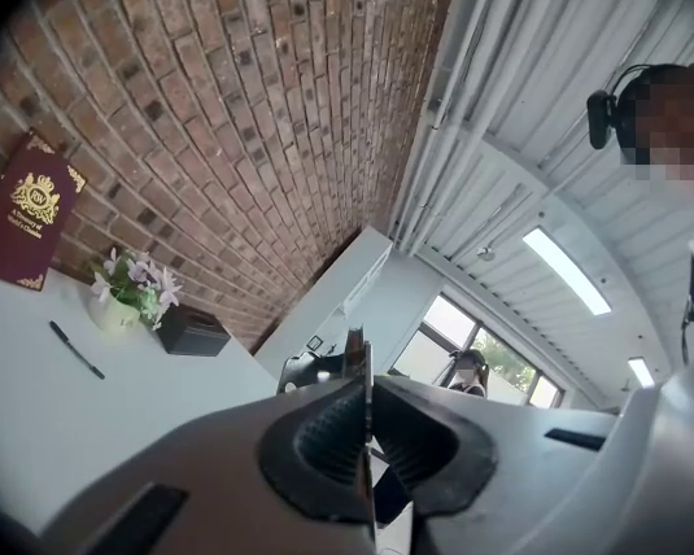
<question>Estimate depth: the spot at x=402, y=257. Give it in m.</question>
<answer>I'd estimate 2.835 m.</answer>
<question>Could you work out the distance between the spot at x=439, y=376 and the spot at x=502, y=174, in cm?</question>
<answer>About 278.4 cm apart.</answer>
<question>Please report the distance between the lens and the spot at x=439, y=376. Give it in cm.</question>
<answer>I'd say 260.5 cm.</answer>
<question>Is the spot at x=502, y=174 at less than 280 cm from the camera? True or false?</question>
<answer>True</answer>
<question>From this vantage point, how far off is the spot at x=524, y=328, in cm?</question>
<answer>Approximately 237.4 cm.</answer>
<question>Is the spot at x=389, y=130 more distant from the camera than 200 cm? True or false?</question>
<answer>False</answer>
